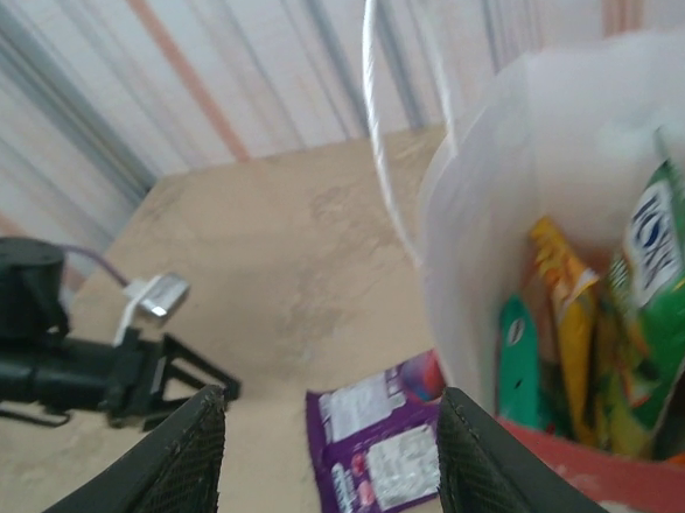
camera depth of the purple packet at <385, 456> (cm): 37.7
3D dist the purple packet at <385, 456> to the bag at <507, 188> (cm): 23.5
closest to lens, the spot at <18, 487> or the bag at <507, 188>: bag at <507, 188>
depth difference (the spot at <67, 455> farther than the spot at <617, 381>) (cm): 34.2
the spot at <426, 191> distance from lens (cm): 22.0
